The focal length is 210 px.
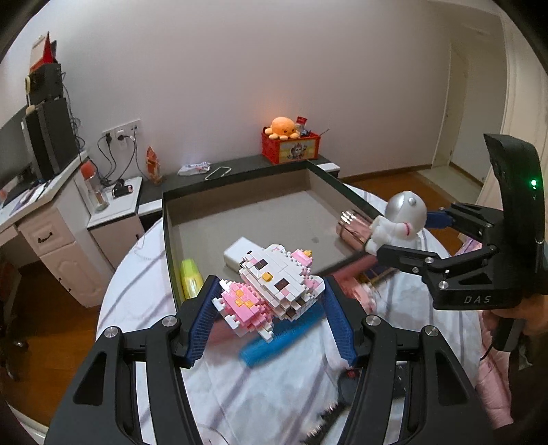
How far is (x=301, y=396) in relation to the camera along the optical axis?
0.483 feet

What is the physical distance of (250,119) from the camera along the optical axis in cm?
119.7

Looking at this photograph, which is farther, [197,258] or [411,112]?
[411,112]

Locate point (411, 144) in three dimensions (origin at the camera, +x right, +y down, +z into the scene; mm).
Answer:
(1704, -958, 1967)

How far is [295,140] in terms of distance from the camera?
1.164 metres

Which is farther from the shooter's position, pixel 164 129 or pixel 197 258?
pixel 164 129

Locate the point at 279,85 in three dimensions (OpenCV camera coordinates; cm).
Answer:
(6.6, -87.3, 111.5)

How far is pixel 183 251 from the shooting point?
0.943 ft

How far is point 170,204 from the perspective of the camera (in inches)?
12.53

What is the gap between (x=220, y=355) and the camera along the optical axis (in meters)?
0.181

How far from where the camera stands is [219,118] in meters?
1.111

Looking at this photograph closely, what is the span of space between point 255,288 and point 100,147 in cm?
132.1

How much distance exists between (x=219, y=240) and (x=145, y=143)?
1.066m

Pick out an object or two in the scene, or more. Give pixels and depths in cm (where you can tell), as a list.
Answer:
- white desk (51, 223)
- yellow highlighter (192, 277): 23.3 cm
- astronaut (397, 223): 15.8 cm
- shiny pink cylinder (353, 229): 27.4 cm
- blue comb (281, 339): 18.6 cm
- striped round table (240, 394): 15.0 cm

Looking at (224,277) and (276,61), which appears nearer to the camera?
(224,277)

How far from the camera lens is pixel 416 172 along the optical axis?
223.0cm

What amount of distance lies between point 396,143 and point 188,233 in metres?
2.316

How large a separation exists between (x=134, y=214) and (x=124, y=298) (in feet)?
2.567
